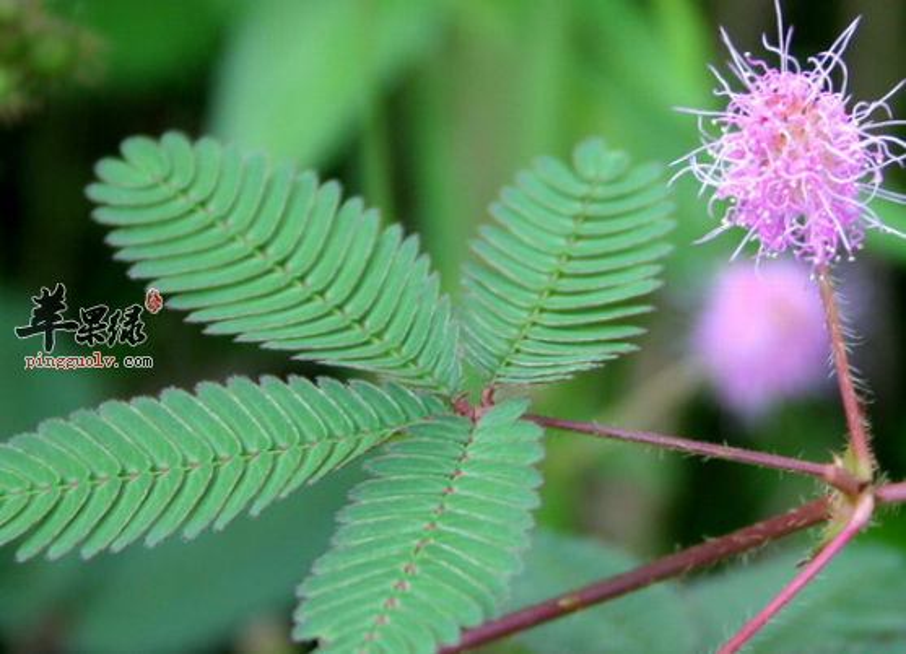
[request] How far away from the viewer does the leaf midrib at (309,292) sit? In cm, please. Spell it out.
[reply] eighteen centimetres
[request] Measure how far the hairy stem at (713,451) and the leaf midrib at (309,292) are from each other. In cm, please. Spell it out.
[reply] four centimetres
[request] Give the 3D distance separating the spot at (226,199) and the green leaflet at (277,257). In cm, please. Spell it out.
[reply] one centimetre
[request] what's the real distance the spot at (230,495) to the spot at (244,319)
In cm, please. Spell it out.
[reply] two centimetres
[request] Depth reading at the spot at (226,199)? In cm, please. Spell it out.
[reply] nineteen centimetres
